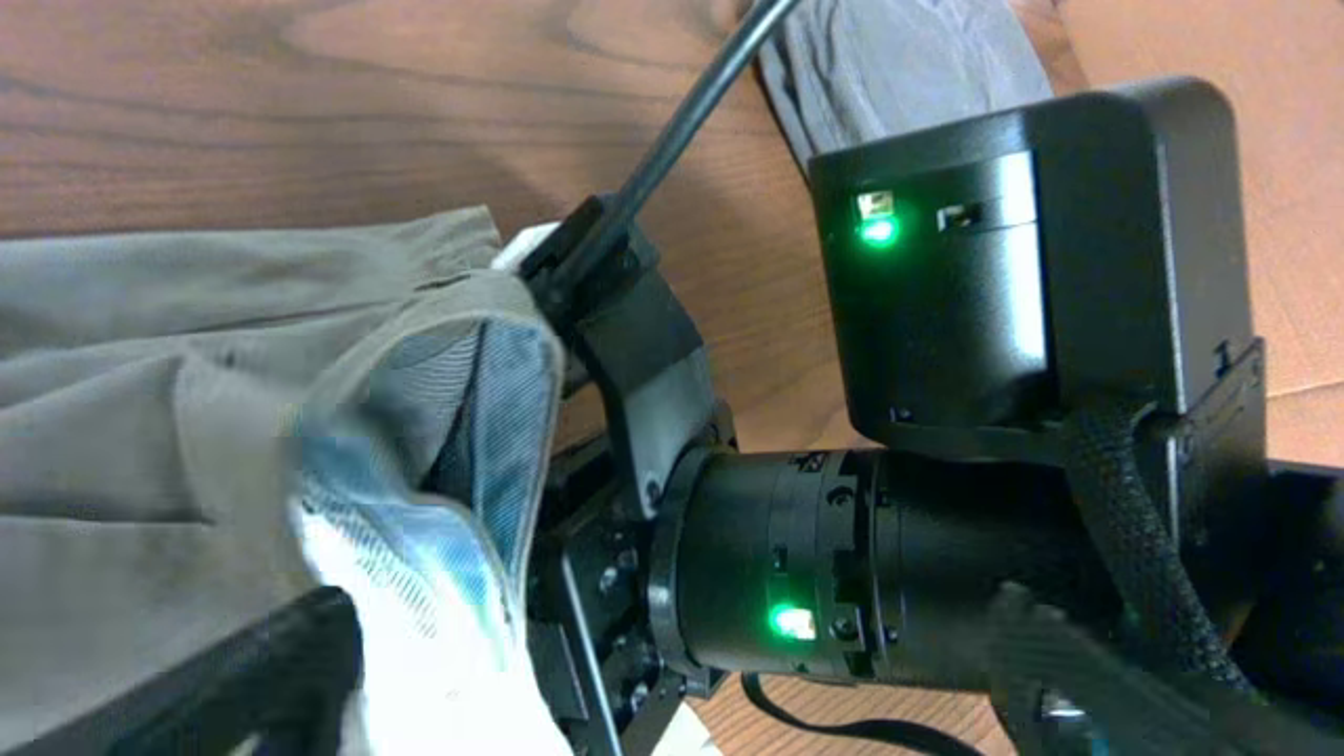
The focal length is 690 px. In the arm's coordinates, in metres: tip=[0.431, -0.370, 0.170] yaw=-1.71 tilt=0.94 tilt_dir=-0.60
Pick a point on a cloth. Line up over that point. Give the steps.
Cloth: pixel (878, 66)
Going straight down, the gripper lands at: (512, 622)
Gap right in the image ≈ 0.217 m
Gap up in the image ≈ 0.322 m
Image right, in the arm's axes = (cos(yaw), sin(yaw)) = (cos(-1.71), sin(-1.71)) = (-0.139, -0.990)
Image up, in the arm's axes = (-sin(yaw), cos(yaw)) = (0.990, -0.139)
Move = gap right × image right + gap up × image up = 0.217 × (-0.139, -0.990) + 0.322 × (0.990, -0.139) = (0.289, -0.260) m
Goal = tip + move = (0.431, -0.370) + (0.289, -0.260) = (0.720, -0.630) m
Length of the move = √(0.289² + (-0.260)²) = 0.389 m
Lined up to begin with (within 0.02 m)? 0.389 ≥ 0.02, so no
